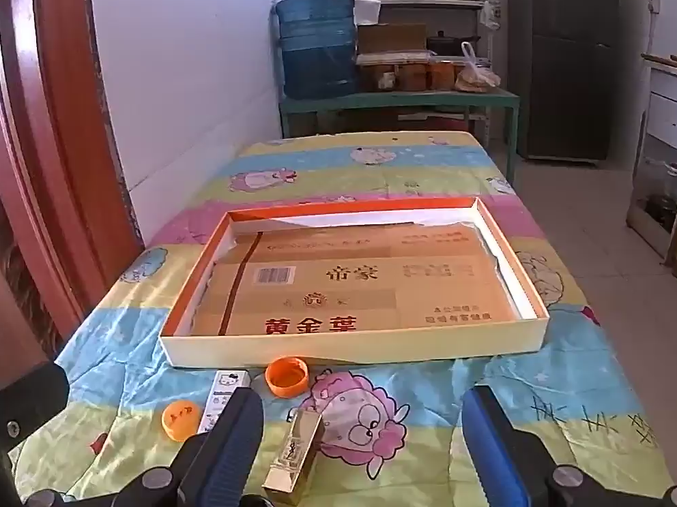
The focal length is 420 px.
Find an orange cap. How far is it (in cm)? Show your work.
Location: (288, 374)
Opposite edges: (268, 386), (307, 366)
Size in the image = √((307 − 268)² + (386 − 366)²) = 44 px
True size ≈ 3.2 cm
Distance = focal length × true size / size in the image = 420 × 3.2 / 44 = 30.5 cm
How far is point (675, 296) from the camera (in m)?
1.16
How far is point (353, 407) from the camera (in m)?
0.28
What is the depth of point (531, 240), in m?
0.46
